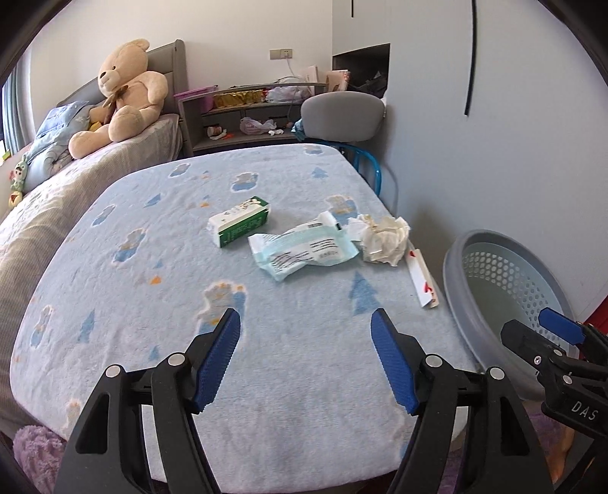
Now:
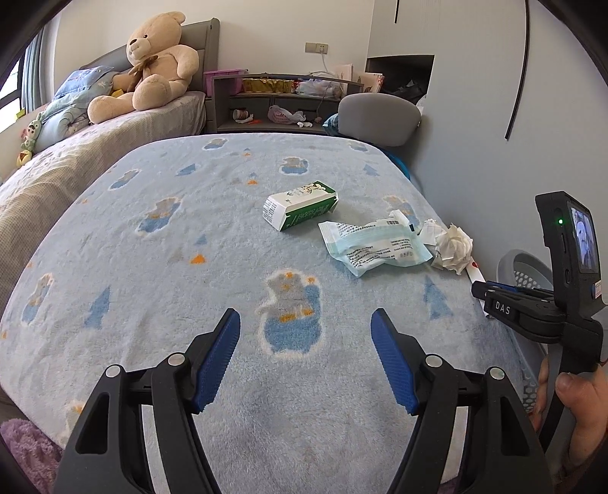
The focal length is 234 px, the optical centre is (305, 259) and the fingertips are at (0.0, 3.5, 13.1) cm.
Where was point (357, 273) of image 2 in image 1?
[277, 278]
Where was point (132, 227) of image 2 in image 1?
[109, 259]
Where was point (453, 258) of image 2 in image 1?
[382, 251]
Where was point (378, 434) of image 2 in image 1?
[287, 422]
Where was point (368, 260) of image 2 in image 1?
[289, 264]
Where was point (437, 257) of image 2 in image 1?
[365, 251]
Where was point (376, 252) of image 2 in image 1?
[296, 256]
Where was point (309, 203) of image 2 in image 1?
[241, 219]
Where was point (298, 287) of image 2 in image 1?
[228, 295]
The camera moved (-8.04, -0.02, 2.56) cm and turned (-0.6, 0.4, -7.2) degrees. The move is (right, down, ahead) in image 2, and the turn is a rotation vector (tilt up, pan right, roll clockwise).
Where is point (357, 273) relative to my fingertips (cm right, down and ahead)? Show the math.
In image 1: (277, 278)
Lens distortion: small
Corrected for the turn = (277, 278) rotated by (0.6, -0.4, 7.2) degrees = (273, 272)
Shift in x = 273 − 357 = -84 px
Pixels from centre = 273 − 305 = -32 px
Depth = (focal length × move right − pixels from centre × move ahead) / shift = (234 × (-8.04) − (-32) × 2.56) / (-84) = (-1881.36 − (-81.92)) / (-84) = -1799.44 / (-84) = 21.4 cm
Right of the camera = (x − centre x) × depth / focal length = (357 − 305) × 21.4 / 234 = 4.8 cm
Down from the camera = (y − centre y) × depth / focal length = (273 − 259) × 21.4 / 234 = 1.3 cm
From the fingertips = (right, down, depth) − fingertips = (4.8, 1.3, 21.4) − (0.0, 3.5, 13.1) = (4.8, -2.2, 8.3) cm
If I closed now, would that point be between the fingertips? no
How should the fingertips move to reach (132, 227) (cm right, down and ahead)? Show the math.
In image 1: (109, 259)
Lens distortion: too large to triangulate
Depth by eye ≈ 24.5 cm
Right of the camera ≈ -22.9 cm
Down from the camera ≈ -4.3 cm
From the fingertips = (right, down, depth) − fingertips = (-22.9, -4.3, 24.5) − (0.0, 3.5, 13.1) = (-22.9, -7.8, 11.4) cm
If I closed now, would that point be between the fingertips? no
